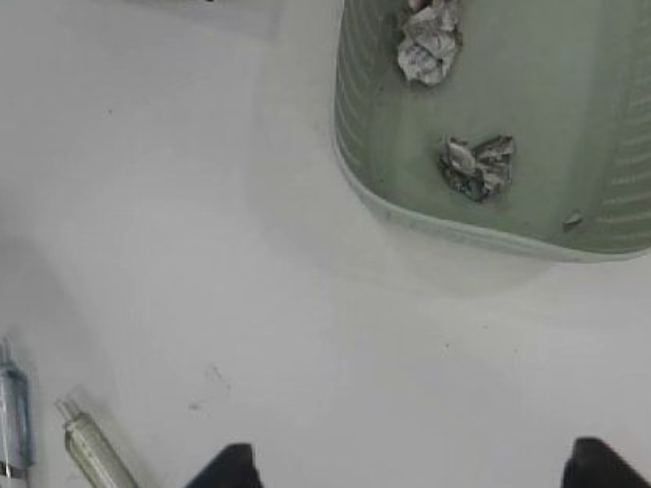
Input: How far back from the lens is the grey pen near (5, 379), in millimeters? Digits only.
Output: 353
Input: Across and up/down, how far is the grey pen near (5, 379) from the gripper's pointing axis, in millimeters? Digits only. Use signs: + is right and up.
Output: (-181, -105)
